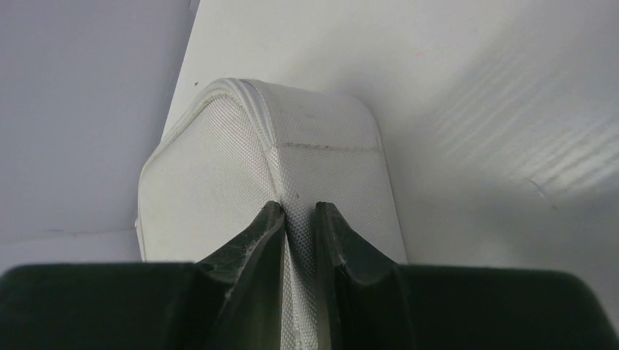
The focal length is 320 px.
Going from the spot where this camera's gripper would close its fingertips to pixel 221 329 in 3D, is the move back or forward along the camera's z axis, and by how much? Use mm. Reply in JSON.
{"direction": "back", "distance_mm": 107}

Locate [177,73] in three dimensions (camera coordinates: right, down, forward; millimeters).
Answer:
(-227, -180, 533)

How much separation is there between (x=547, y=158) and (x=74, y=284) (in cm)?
16.7

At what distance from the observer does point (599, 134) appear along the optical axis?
0.123 meters

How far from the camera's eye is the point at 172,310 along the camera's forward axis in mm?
30

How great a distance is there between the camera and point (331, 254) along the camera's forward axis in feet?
0.285

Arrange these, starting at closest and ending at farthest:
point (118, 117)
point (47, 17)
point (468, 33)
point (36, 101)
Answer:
point (468, 33) → point (47, 17) → point (36, 101) → point (118, 117)

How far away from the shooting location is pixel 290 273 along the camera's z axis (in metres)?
0.133

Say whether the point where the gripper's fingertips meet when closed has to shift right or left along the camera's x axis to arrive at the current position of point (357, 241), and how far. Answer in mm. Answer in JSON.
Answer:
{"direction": "right", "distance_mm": 17}

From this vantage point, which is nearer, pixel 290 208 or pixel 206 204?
pixel 290 208

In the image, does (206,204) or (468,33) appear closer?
(468,33)

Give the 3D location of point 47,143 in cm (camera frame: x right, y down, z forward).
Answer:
(-46.1, -6.2, 53.8)

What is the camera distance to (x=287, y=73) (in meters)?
0.268

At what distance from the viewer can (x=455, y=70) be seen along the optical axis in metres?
0.164

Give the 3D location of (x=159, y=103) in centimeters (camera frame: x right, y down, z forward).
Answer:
(-27.6, -13.7, 57.2)

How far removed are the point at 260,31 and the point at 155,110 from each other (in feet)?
1.223

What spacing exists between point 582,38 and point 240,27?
0.950ft

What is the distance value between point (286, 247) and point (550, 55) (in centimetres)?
14.2

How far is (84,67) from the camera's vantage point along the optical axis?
1.510ft

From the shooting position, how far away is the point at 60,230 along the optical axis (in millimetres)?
748

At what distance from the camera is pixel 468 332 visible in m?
0.029

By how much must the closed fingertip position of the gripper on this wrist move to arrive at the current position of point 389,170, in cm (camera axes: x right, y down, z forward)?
(5.2, -2.2, 4.4)

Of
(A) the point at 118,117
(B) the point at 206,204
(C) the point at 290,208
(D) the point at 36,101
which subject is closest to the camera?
(C) the point at 290,208

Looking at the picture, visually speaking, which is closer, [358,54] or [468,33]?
[468,33]

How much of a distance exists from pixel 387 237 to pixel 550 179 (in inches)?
3.13

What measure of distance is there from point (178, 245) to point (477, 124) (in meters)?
0.219

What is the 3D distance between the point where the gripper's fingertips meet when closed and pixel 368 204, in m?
0.040
